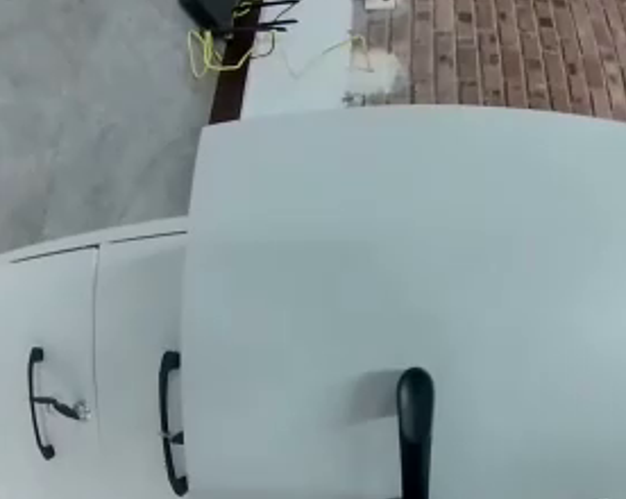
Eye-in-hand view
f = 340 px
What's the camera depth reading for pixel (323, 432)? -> 11.5 centimeters
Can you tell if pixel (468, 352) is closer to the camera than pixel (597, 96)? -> yes
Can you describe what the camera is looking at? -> A large pale panel with a dark handle fills much of the view, and beside it are pale cabinet doors with curved handles. Behind them are a grey, mottled surface, a brick-patterned area and a dark device with a loose cable.
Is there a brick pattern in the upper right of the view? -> Yes, there is a brick pattern in the upper right.
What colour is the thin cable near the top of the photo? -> The thin cable is yellow.
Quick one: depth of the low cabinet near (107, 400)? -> 27.5 centimeters
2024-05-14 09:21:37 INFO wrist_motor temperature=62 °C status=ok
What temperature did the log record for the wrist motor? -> The log recorded a wrist motor temperature of 62 °C.
